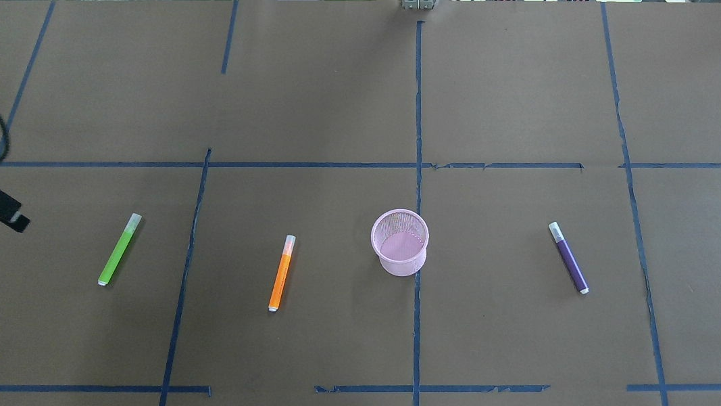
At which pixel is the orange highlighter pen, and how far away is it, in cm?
(278, 285), 80.4 cm
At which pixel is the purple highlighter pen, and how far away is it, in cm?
(567, 257), 82.7 cm
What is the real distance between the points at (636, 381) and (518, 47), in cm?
68.2
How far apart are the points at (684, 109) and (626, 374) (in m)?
0.54
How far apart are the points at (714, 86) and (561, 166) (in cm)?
38.4
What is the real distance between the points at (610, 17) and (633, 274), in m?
0.57
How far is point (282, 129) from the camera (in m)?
0.93
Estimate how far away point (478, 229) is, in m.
0.85
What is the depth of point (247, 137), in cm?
91.6
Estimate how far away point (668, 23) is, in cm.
102.5
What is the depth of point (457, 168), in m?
0.90
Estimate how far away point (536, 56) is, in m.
0.99
